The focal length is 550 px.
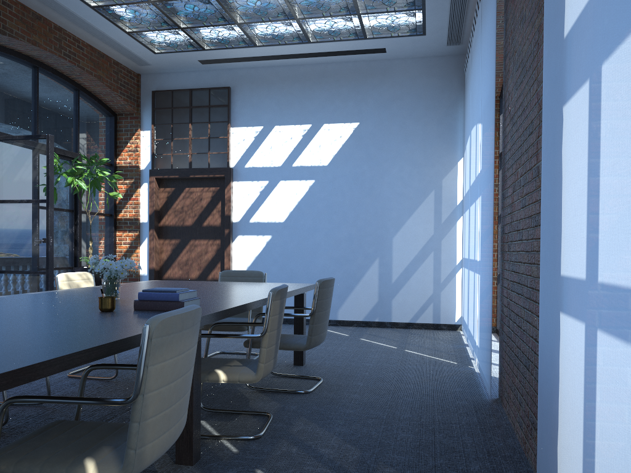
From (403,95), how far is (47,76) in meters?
5.00

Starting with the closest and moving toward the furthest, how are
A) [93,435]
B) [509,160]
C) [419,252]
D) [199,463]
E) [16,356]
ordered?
[16,356] < [93,435] < [199,463] < [509,160] < [419,252]

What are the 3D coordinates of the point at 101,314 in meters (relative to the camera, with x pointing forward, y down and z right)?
(2.81, 0.29, -1.10)

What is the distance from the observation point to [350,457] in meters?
3.03

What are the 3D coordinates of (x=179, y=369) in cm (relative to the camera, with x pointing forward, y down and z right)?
(208, 42, -52)

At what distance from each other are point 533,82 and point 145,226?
7191 millimetres

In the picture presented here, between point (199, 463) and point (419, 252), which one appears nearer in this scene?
point (199, 463)

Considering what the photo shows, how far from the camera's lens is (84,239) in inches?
326

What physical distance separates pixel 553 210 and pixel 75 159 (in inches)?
261

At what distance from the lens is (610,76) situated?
1.47 metres

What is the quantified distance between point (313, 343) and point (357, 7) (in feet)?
13.7

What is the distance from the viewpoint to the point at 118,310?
299 centimetres

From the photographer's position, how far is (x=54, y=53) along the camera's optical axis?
6925 millimetres

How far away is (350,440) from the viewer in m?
3.32

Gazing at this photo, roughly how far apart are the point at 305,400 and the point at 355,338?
3.03m

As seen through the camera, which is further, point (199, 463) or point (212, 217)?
point (212, 217)

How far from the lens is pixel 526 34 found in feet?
10.6

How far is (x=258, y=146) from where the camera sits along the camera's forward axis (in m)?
8.53

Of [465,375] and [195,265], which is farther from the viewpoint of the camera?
[195,265]

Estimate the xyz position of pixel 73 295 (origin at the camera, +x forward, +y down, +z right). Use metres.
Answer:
(3.93, 0.27, -1.75)

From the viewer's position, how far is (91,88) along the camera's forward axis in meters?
8.16

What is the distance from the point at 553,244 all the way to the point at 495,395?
102 inches

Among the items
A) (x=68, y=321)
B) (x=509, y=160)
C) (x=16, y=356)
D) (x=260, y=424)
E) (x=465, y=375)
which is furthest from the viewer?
(x=465, y=375)
